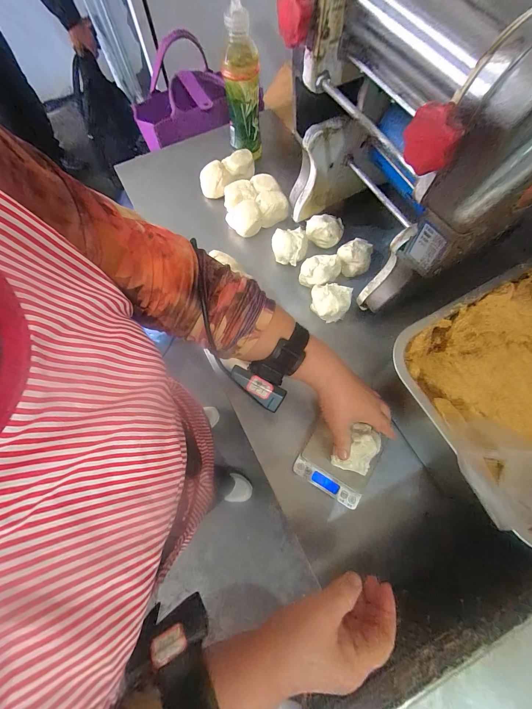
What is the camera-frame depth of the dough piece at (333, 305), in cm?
48.7
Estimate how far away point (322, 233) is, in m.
0.519
